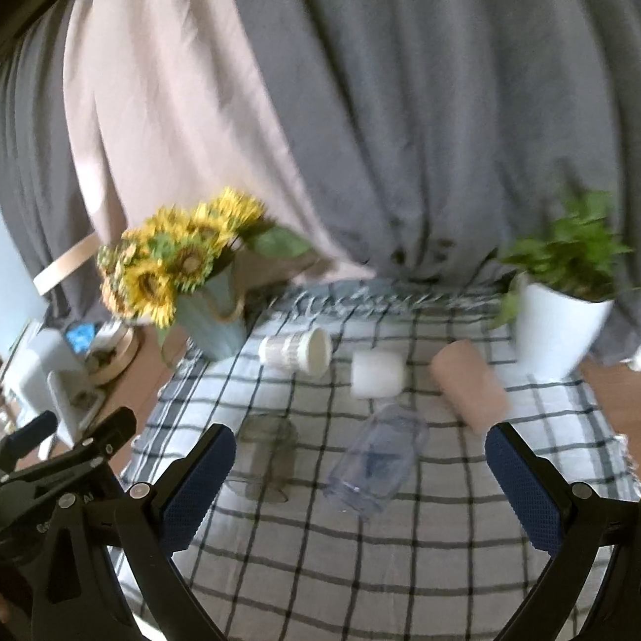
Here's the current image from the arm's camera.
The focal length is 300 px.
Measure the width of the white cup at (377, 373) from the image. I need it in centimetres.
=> 7.4 cm
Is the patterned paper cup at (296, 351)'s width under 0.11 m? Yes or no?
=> yes
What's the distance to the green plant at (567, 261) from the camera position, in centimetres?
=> 32.3 cm
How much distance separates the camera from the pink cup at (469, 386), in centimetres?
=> 35.1 cm
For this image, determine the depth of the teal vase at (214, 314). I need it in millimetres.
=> 447 mm
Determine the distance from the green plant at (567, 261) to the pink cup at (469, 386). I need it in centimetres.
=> 21.8 cm
